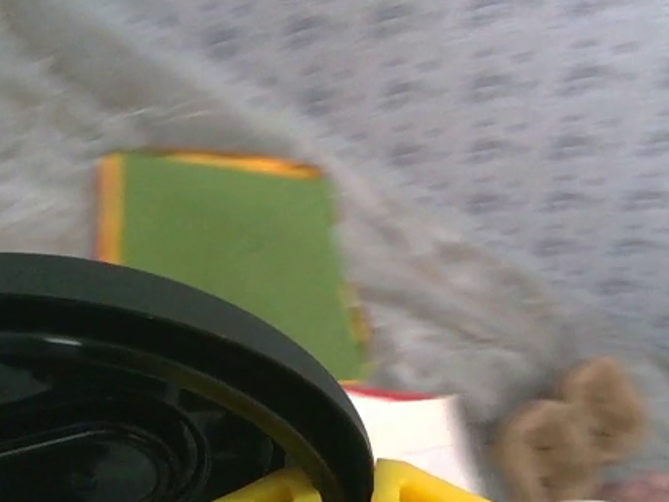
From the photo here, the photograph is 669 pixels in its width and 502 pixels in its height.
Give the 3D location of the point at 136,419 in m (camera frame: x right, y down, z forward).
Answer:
(-0.030, 0.025, 0.093)

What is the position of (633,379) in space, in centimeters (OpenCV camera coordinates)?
(39.9, 17.2, 81.8)

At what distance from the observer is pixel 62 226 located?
1.666 ft

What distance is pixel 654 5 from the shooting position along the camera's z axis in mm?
507

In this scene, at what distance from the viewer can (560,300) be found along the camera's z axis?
803mm

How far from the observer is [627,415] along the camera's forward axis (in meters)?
0.69

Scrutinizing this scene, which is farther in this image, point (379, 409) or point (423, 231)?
point (423, 231)

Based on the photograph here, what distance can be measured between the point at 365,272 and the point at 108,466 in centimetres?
56.1

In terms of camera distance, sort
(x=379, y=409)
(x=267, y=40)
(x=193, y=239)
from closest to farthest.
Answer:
(x=379, y=409) → (x=193, y=239) → (x=267, y=40)

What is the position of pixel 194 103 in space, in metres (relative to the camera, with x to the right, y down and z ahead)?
(-0.141, -0.148, 0.627)

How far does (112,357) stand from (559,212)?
725 millimetres

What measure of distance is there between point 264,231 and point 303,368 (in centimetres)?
46.7

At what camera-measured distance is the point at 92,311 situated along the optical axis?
6.6cm

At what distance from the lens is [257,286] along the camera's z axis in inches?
20.21

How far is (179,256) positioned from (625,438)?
524 millimetres

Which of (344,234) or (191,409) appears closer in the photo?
(191,409)

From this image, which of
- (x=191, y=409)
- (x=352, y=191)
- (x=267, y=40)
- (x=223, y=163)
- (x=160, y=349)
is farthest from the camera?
(x=352, y=191)

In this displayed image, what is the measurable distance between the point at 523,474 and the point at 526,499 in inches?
0.94

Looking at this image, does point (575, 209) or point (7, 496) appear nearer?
point (7, 496)

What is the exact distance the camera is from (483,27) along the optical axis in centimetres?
55.8

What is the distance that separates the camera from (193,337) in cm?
6.9

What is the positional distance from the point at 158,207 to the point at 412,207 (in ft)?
1.09

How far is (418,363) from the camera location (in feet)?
2.10
